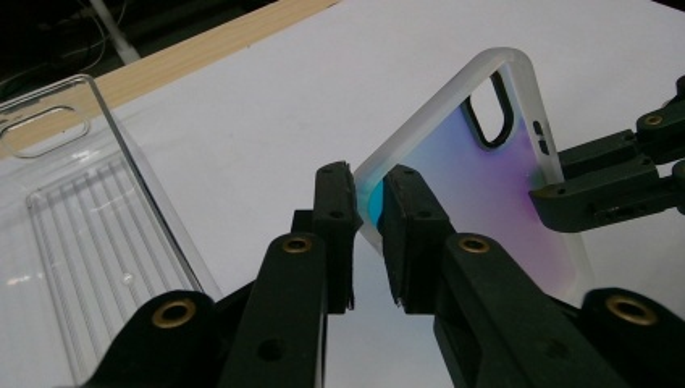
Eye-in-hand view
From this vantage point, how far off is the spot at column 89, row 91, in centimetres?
26.0 centimetres
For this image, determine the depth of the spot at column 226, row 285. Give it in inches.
9.2 inches
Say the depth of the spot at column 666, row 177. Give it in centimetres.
12.0 centimetres
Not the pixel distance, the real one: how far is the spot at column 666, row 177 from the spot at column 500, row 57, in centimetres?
8.1 centimetres
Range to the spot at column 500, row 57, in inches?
3.6 inches
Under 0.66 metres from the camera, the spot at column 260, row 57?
Yep
